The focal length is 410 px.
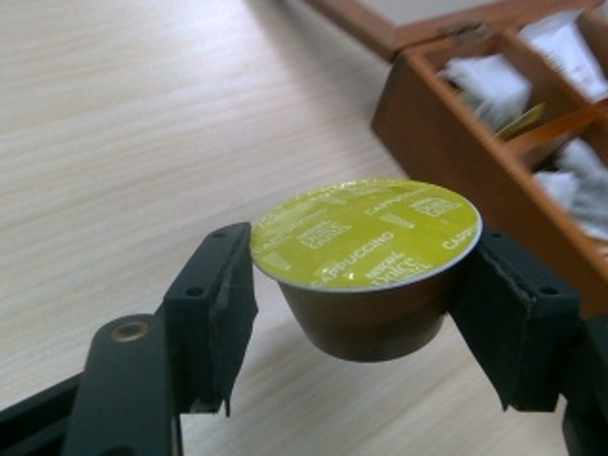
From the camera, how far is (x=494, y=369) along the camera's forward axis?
79 millimetres

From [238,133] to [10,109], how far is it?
107 mm

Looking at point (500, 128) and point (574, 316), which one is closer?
point (574, 316)

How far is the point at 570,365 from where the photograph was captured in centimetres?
6.8

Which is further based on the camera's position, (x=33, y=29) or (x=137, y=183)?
(x=33, y=29)

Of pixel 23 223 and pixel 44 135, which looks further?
pixel 44 135

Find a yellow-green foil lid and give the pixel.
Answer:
(365, 249)

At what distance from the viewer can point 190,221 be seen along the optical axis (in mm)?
181

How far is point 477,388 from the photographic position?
0.163 meters

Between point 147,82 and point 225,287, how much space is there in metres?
0.179

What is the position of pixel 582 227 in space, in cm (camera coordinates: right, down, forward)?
(10.9, 0.0, 15.7)

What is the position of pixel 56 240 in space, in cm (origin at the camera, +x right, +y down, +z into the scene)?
(-10.0, 0.5, 16.8)

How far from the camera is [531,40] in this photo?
0.212 meters

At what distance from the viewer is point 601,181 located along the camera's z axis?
0.163 metres

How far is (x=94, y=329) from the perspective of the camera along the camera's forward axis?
0.503ft

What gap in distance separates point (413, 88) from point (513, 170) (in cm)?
5.9

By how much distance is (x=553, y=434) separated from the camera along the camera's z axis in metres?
0.158

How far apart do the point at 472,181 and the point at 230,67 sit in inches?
5.74
